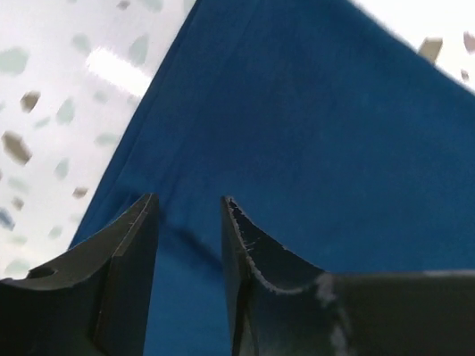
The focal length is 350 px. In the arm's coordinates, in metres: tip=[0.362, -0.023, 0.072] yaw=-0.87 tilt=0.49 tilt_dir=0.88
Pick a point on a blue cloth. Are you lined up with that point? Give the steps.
Blue cloth: pixel (284, 105)
Going straight down, the gripper lands at: (201, 151)
Gap right in the image ~ 0.045 m
Gap up in the image ~ 0.029 m
Image right, in the arm's axes = (cos(yaw), sin(yaw)) = (cos(-0.87), sin(-0.87)) = (0.645, -0.764)
Image up, in the arm's axes = (-sin(yaw), cos(yaw)) = (0.764, 0.645)
Move = gap right * image right + gap up * image up = 0.045 * (0.645, -0.764) + 0.029 * (0.764, 0.645) = (0.051, -0.016) m
Target = tip + move = (0.362, -0.023) + (0.051, -0.016) = (0.413, -0.039) m
Length of the move = sqrt(0.051**2 + (-0.016)**2) = 0.053 m
Lined up (within 0.02 m)? 0.053 >= 0.02, so no
